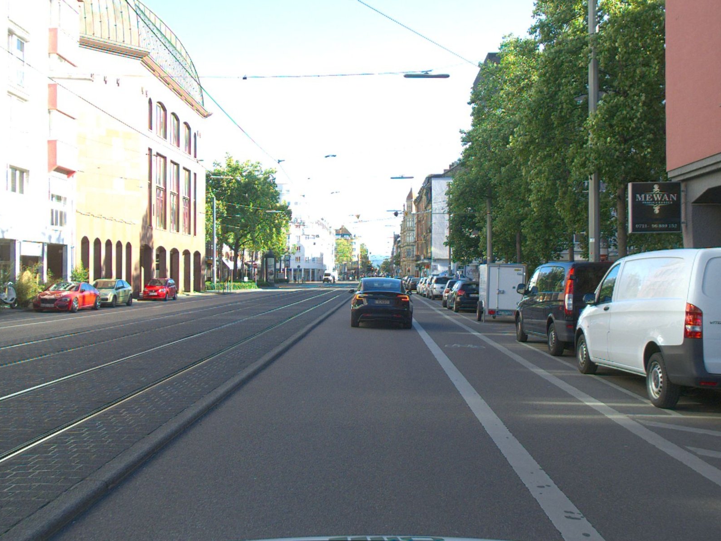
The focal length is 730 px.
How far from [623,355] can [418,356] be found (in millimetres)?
4899

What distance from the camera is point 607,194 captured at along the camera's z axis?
2801cm

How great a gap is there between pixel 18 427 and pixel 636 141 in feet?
76.4

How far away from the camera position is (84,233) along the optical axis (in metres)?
41.1

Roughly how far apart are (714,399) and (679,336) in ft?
5.90

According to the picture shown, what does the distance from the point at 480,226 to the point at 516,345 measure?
40979 mm

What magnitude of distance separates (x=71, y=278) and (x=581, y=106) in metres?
27.4

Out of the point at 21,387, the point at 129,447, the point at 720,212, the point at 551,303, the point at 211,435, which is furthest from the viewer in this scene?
the point at 720,212

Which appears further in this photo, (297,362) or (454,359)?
(454,359)

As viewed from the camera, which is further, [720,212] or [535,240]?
[535,240]

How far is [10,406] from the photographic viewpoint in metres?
8.16

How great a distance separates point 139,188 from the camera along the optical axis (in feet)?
164

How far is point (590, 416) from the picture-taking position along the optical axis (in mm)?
8438

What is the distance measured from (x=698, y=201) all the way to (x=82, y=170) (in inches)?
1550

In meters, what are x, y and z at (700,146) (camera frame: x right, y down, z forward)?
(8.24, -2.86, 17.75)

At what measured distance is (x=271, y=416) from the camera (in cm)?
790

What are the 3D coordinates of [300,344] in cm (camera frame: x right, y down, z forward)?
(-135, 160, 1652)

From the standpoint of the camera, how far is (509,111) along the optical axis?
1624 inches

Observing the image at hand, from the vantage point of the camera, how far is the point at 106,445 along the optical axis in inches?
243

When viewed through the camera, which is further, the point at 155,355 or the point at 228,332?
the point at 228,332

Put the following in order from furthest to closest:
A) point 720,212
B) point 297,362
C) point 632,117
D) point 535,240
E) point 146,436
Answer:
point 535,240, point 632,117, point 720,212, point 297,362, point 146,436

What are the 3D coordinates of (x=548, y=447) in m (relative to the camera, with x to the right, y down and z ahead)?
(1.74, 1.57, 6.81)

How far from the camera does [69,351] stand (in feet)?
47.5
